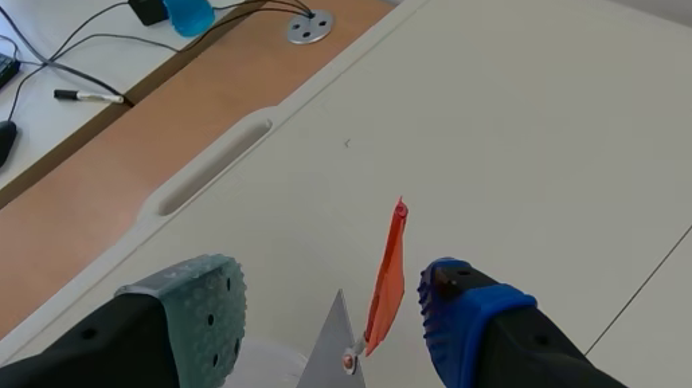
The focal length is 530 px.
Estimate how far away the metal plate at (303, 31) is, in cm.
80.6
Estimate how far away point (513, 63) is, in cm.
36.1
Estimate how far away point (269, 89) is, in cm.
74.0
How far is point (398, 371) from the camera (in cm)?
27.4
